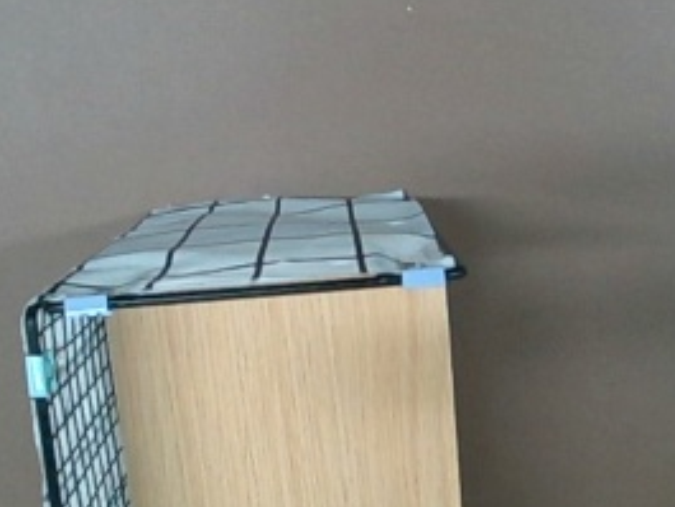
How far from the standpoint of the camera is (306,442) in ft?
1.364

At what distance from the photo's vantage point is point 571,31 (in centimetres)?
56.5

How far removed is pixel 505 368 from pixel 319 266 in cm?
22.9

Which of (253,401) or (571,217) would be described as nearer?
(253,401)

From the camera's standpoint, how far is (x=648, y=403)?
23.56 inches

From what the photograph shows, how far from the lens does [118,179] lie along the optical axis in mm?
580

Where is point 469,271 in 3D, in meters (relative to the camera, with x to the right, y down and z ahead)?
(0.080, 0.011, 0.592)

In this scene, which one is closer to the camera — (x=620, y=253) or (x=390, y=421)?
(x=390, y=421)

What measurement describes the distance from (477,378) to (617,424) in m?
0.091

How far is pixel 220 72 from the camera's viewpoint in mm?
570

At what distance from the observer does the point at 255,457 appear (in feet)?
1.369

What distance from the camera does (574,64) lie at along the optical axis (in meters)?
0.568

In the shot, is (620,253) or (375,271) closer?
(375,271)

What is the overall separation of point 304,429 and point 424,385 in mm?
54

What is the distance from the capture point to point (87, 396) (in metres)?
0.399

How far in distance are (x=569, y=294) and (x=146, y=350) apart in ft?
0.922

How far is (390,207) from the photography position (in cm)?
55.0

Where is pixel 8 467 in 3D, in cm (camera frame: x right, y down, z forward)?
(-19.8, 12.9, 60.2)

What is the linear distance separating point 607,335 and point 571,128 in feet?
0.415

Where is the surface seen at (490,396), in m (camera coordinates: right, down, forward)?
(0.093, 0.087, 0.598)

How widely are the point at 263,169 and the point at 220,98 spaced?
0.158 ft
